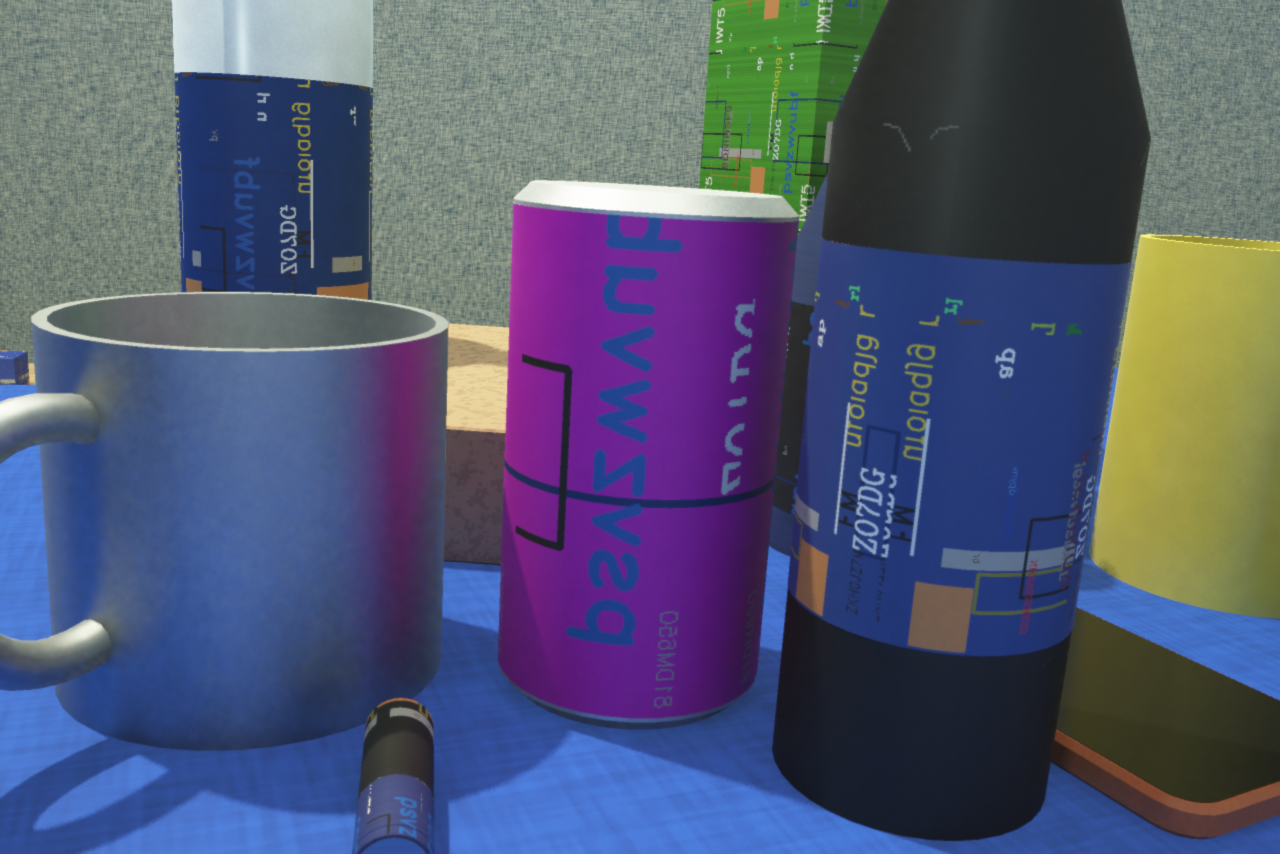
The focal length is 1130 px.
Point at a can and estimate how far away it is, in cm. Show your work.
Pixel: (641, 446)
Endpoints: (623, 728), (657, 186)
Size in pixels = sqrt((657 - 623)^2 + (728 - 186)^2) = 543 px
Real size ≈ 12.1 cm
Distance from the camera = focal length * real size / size in pixels = 1130 * 12.1 / 543 = 25.2 cm
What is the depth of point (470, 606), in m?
0.325
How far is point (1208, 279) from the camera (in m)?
0.346
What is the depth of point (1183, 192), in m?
3.250
